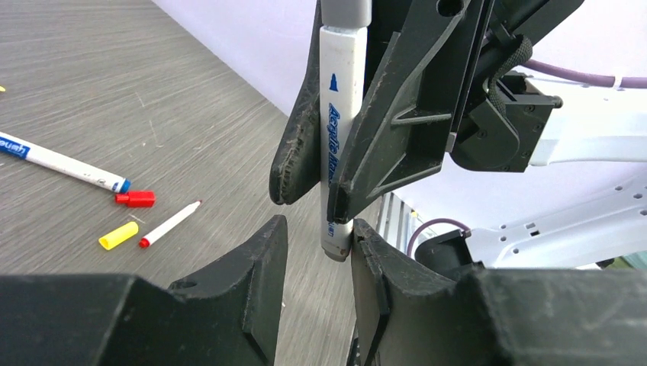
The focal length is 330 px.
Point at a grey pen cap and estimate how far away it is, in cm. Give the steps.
Pixel: (344, 14)
Opposite edges: (322, 14), (371, 14)
Size in the image = 371 − 322 = 49 px
True size ≈ 1.2 cm
Distance = focal length × true size ÷ size in the image = 330 × 1.2 ÷ 49 = 8.1 cm
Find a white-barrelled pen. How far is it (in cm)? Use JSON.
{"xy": [169, 224], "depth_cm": 32.6}
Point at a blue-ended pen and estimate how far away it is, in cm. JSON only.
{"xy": [115, 181], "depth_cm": 31.1}
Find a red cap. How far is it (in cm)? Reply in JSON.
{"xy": [138, 198], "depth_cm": 31.6}
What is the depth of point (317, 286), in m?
0.41
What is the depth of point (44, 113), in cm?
32.5
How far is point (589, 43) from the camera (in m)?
0.48
